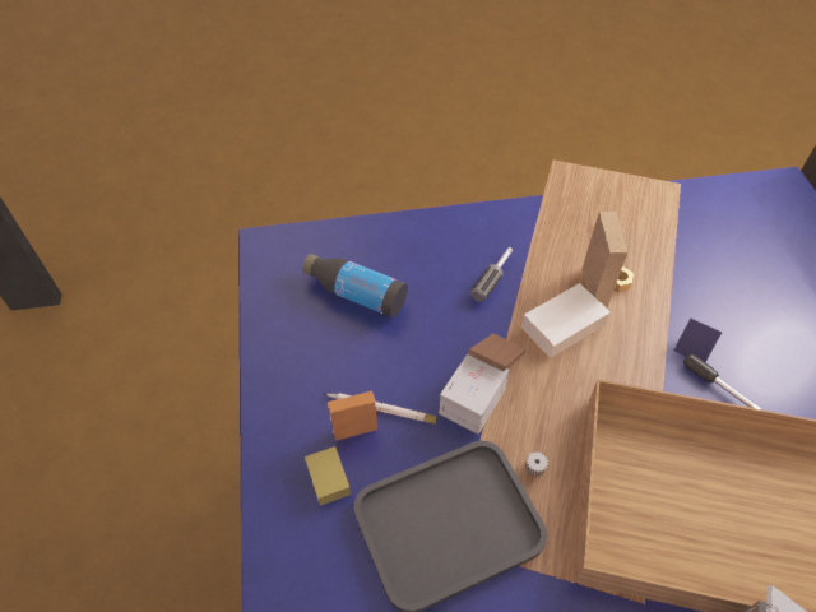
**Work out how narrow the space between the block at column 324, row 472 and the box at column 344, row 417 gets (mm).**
18 mm

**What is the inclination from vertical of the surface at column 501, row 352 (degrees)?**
53 degrees

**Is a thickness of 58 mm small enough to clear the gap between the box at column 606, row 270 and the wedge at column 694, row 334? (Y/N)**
Y

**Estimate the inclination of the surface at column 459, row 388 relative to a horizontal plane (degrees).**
0 degrees

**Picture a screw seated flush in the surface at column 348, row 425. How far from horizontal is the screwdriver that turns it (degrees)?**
0 degrees

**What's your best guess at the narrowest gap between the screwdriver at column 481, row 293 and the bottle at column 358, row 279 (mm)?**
90 mm

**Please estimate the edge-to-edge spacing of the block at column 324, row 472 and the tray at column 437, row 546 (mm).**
12 mm

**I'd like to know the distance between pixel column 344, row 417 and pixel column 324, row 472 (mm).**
67 mm

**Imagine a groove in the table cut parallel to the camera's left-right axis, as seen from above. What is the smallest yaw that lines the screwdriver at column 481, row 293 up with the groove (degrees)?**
59 degrees

